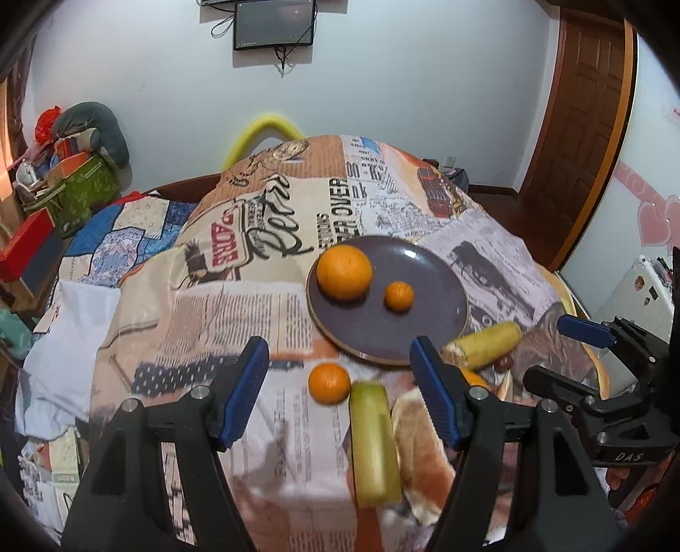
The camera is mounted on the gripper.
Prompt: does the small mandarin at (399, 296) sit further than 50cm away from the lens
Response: no

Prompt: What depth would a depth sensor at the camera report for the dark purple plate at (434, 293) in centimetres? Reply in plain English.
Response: From where the picture was taken, the dark purple plate at (434, 293) is about 31.5cm away.

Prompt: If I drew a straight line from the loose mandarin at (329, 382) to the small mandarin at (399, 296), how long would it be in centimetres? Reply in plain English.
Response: The straight-line distance between the loose mandarin at (329, 382) and the small mandarin at (399, 296) is 12.7cm.

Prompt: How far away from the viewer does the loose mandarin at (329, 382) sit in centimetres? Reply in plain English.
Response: The loose mandarin at (329, 382) lies at roughly 20.3cm from the camera.

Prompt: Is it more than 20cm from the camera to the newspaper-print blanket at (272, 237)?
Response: yes

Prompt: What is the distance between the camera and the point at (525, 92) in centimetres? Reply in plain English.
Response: The point at (525, 92) sits 128.6cm from the camera.

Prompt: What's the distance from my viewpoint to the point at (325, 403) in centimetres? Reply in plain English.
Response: Relative to the camera, the point at (325, 403) sits at a depth of 20.8cm.

